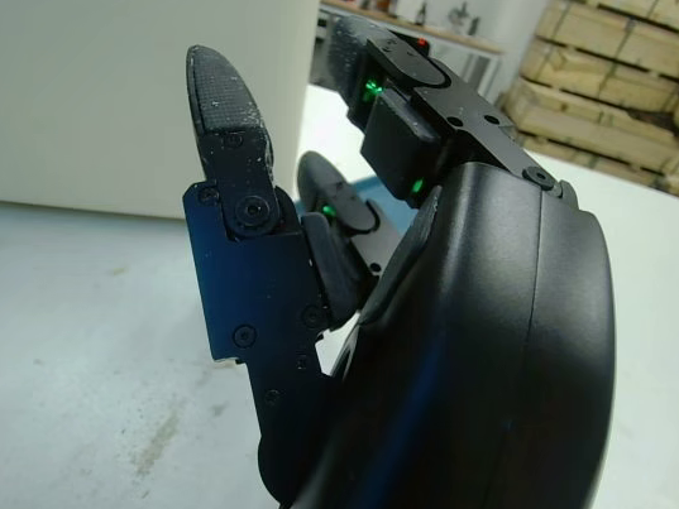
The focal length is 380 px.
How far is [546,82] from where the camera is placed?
9.089 feet

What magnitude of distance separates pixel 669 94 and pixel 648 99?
14.4 cm

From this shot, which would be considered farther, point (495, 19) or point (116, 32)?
point (495, 19)

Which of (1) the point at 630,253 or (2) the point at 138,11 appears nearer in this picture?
(2) the point at 138,11

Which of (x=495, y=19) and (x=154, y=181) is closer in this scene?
(x=154, y=181)

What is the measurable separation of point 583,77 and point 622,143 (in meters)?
0.57

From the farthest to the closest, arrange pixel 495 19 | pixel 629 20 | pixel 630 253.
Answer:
pixel 495 19 → pixel 629 20 → pixel 630 253

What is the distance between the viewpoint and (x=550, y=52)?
2677mm

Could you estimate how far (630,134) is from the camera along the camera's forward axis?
8.280 ft

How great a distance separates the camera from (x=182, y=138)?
0.660ft

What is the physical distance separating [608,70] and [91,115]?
3.46 metres

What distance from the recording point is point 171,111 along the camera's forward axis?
193mm

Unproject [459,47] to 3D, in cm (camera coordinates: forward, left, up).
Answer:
(303.4, -97.1, 167.5)

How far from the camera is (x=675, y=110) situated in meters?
2.69

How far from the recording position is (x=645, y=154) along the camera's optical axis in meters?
2.57

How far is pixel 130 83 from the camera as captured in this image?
18.5 centimetres

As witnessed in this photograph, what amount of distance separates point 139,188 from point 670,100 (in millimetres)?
3711

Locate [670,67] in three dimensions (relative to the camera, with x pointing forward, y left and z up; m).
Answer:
(2.596, -2.344, 1.324)

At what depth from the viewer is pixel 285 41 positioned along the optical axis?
0.19 m

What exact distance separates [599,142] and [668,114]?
71.1 cm

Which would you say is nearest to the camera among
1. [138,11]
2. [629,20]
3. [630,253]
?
[138,11]

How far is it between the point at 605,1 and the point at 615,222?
3023 millimetres

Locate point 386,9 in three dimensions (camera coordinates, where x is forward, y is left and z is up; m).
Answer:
(3.370, -0.420, 2.202)
